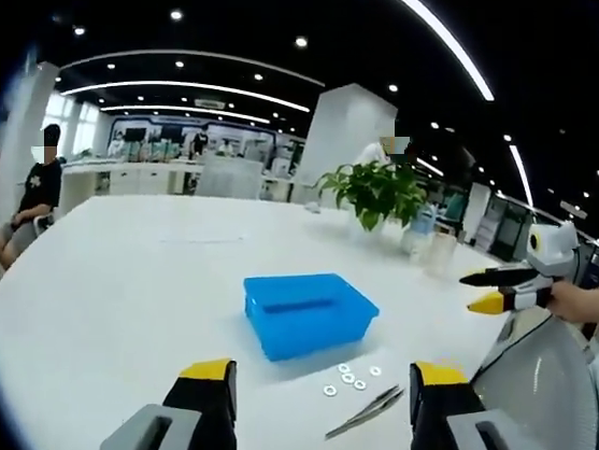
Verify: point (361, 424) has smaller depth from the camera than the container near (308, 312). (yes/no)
yes
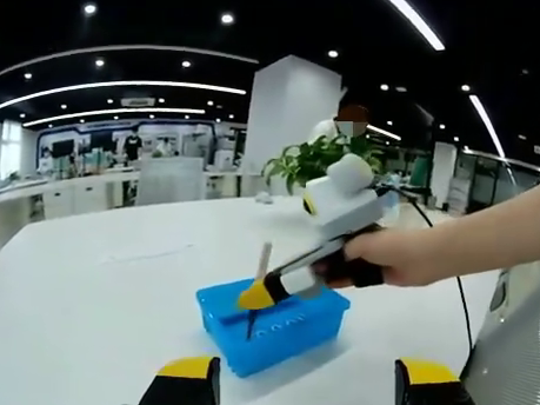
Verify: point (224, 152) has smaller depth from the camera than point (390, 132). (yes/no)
yes
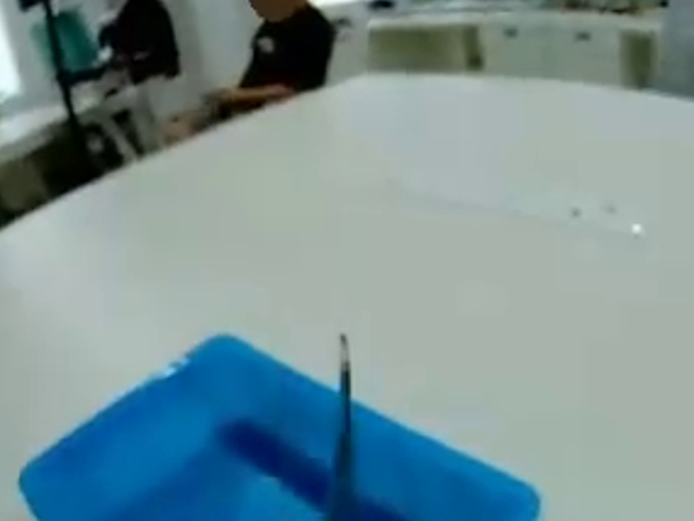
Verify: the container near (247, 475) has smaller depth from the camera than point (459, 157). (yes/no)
yes
